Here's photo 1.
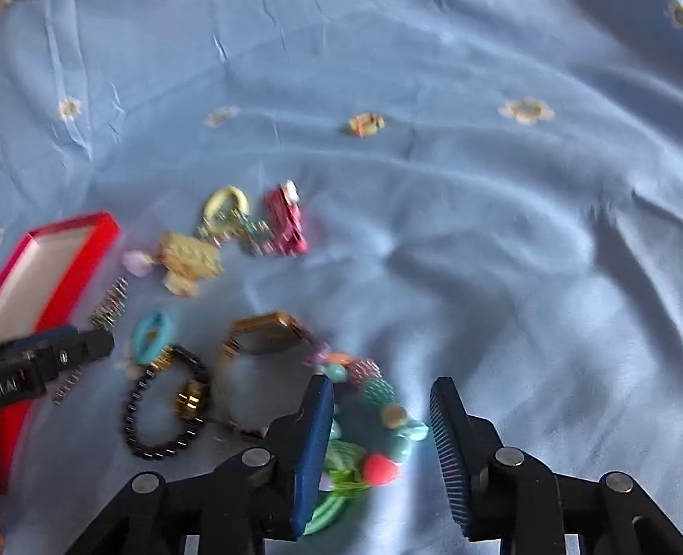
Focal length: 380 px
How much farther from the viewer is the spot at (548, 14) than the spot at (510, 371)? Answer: 19.1 centimeters
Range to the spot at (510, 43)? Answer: 34.2 centimeters
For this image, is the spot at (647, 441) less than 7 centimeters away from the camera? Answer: no
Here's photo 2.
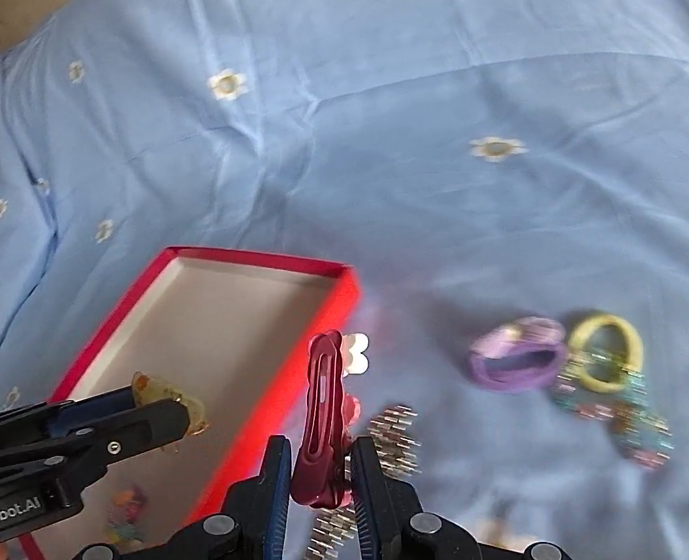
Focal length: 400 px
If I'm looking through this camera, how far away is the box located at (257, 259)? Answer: 30.3 centimeters
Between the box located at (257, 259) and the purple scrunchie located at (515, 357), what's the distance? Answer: 20.0 centimeters
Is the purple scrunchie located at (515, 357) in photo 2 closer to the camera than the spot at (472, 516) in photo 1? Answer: no
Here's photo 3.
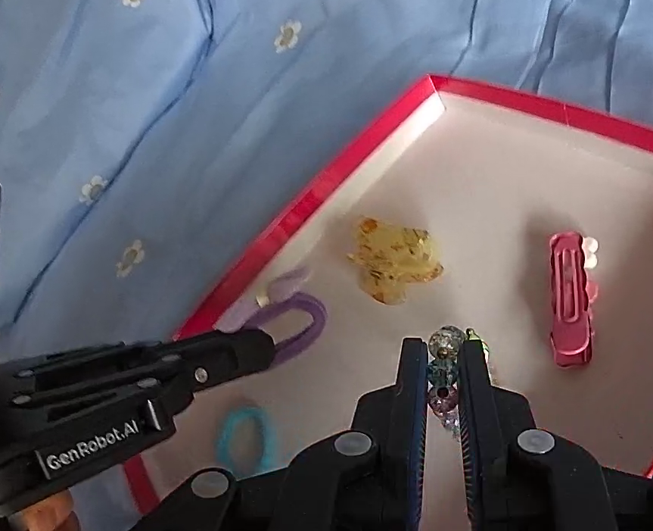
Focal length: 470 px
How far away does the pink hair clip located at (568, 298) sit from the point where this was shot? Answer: 16.2 centimeters
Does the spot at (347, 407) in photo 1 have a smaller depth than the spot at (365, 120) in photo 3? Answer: yes
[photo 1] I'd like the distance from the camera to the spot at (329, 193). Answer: 23.6 centimeters
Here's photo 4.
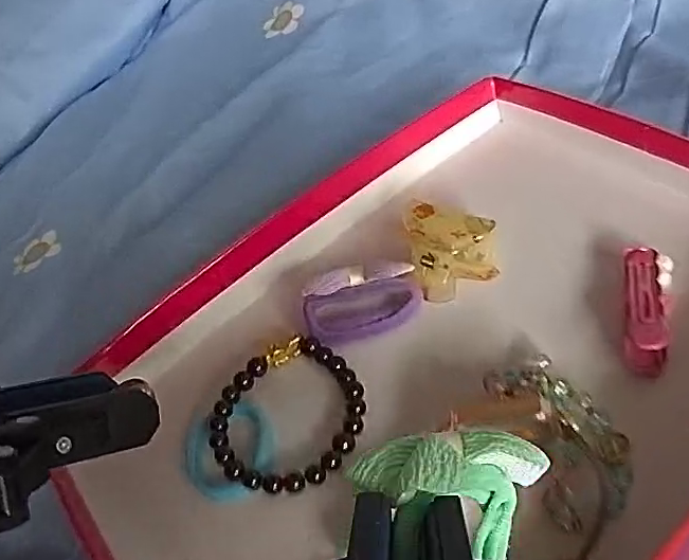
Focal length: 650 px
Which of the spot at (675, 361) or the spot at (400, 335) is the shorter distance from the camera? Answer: the spot at (675, 361)
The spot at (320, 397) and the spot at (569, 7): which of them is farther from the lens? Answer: the spot at (569, 7)
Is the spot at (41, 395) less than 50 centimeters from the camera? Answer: yes
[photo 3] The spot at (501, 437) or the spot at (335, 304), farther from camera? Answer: the spot at (335, 304)
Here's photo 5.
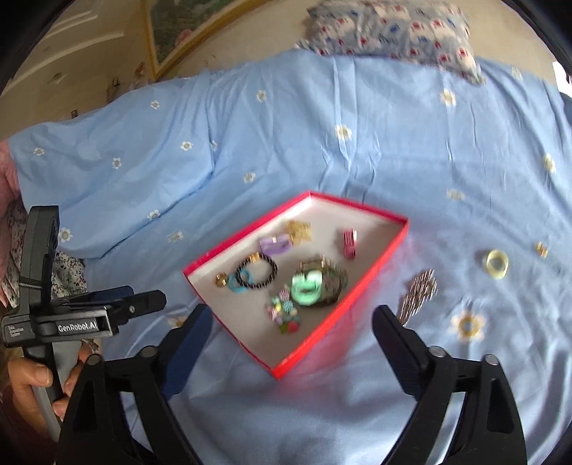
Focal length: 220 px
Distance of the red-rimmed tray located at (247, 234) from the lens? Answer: 36.4 centimeters
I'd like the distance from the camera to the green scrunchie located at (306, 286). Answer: 24.5 centimeters
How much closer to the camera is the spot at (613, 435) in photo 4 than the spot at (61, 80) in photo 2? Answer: 33.2 centimeters
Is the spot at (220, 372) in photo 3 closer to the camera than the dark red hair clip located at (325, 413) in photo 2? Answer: no
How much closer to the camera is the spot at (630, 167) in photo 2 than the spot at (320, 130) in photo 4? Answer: 18.5 centimeters
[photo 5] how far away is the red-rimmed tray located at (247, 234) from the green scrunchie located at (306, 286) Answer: 16.3 centimeters
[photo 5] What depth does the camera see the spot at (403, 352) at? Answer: 7.0 centimeters
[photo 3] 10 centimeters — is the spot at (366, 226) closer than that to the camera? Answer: no
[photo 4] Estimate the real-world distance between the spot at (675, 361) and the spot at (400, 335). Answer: 10.8 centimeters
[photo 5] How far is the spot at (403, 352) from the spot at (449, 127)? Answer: 58.4 centimeters
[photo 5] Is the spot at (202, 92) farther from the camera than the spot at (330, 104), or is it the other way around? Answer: the spot at (202, 92)
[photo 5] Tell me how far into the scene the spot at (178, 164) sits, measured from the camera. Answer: 73.1 centimeters
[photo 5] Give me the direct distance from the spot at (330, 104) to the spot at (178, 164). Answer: 58.8 centimeters
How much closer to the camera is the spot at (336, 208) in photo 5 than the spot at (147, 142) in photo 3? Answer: 22.4 centimeters
